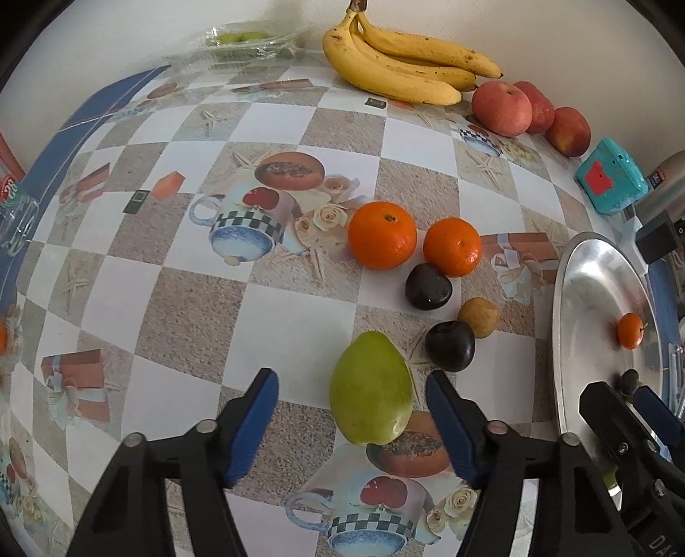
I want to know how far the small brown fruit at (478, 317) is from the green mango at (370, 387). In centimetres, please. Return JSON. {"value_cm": 7.5}
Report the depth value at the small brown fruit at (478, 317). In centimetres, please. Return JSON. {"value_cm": 13.7}
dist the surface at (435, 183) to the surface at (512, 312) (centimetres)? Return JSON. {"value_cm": 11.3}
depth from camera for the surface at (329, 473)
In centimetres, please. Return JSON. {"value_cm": 11.6}
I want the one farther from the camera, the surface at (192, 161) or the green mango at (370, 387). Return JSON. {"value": "surface at (192, 161)"}
